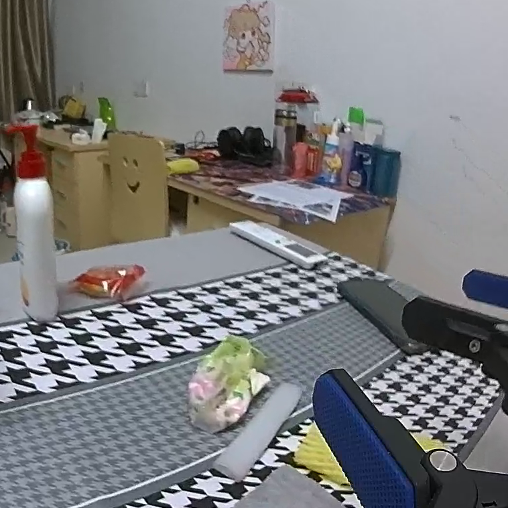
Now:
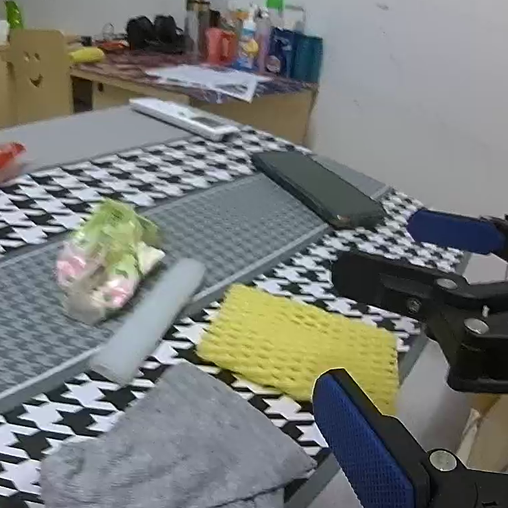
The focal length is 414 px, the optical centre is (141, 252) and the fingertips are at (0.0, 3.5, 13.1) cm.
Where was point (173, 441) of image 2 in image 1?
out of view
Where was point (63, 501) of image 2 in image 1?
out of view
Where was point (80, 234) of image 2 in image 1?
[209, 362]
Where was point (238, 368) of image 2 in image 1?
[324, 471]
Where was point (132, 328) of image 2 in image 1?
[245, 438]
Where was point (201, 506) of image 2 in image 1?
out of view
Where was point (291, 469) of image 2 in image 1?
out of view
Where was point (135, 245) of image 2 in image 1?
[249, 372]
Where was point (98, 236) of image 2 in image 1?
[222, 365]
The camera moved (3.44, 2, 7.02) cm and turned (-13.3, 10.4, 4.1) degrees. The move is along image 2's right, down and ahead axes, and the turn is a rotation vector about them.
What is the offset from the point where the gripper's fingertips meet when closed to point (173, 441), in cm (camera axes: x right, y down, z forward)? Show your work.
In image 1: out of view, so can't triangulate
Estimated depth ≈ 15.1 cm
Right of the camera ≈ 1.3 cm
Down from the camera ≈ 7.5 cm
Offset = (right, down, depth) - fingertips = (1.3, 7.5, 15.1) - (0.0, 3.5, 13.1) = (1.3, 4.0, 2.0) cm
Between the fingers? no
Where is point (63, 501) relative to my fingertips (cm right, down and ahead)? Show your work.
In image 1: out of view, so can't triangulate
Estimated depth ≈ 12.7 cm
Right of the camera ≈ -2.8 cm
Down from the camera ≈ 8.9 cm
Offset = (right, down, depth) - fingertips = (-2.8, 8.9, 12.7) - (0.0, 3.5, 13.1) = (-2.8, 5.4, -0.4) cm
Between the fingers? no
